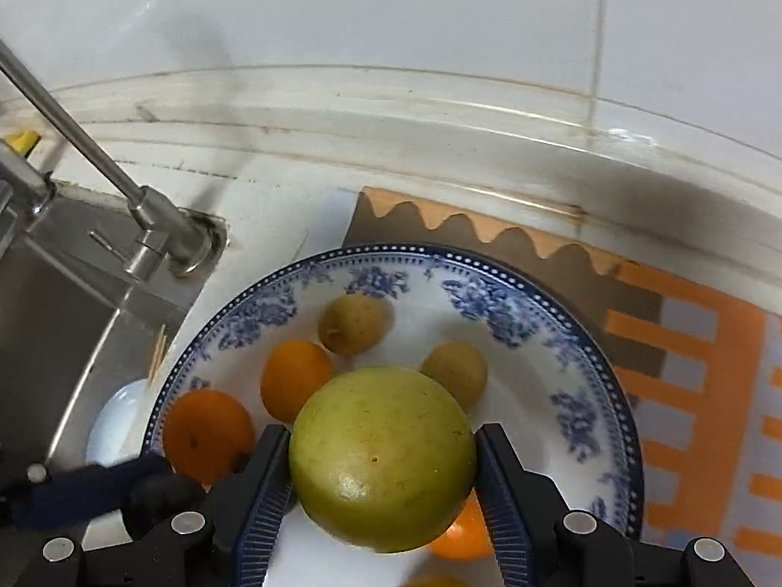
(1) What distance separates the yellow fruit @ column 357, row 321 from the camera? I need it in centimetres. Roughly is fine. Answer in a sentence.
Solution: Seen from the camera, the yellow fruit @ column 357, row 321 lies at a depth of 19 centimetres.
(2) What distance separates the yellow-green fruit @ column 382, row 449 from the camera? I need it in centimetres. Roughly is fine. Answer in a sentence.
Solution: Seen from the camera, the yellow-green fruit @ column 382, row 449 lies at a depth of 10 centimetres.
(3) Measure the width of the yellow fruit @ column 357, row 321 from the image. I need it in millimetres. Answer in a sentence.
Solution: From the image, the width of the yellow fruit @ column 357, row 321 is estimated at 28 millimetres.
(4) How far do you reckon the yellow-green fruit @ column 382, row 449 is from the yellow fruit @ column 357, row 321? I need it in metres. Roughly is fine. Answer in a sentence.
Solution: The yellow-green fruit @ column 382, row 449 and the yellow fruit @ column 357, row 321 sit about 0.10 metres from each other.
